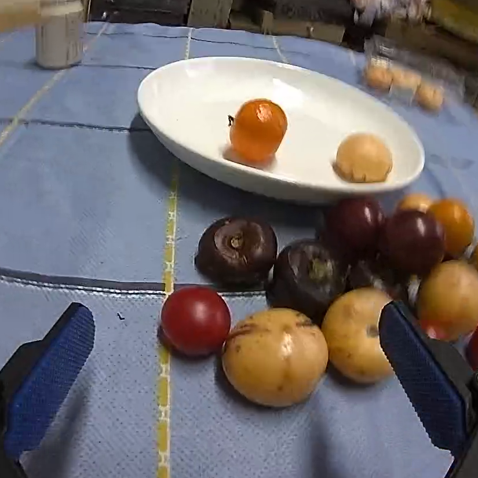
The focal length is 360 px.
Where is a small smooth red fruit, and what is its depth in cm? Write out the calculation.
Pixel: (196, 320)
Opposite edges: (161, 317), (231, 326)
Size in the image = √((231 - 161)² + (326 - 317)²) = 71 px
Real size ≈ 3.1 cm
Depth = focal length × real size / size in the image = 360 × 3.1 / 71 = 15.7 cm
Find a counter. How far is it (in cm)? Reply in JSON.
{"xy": [4, 216], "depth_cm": 19.9}
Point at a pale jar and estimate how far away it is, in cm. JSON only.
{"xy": [59, 33], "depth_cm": 36.2}
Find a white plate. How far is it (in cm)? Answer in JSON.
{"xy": [178, 100], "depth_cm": 33.6}
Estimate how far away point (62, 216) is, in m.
0.21
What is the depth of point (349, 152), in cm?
26.6
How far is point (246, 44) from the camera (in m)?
0.59
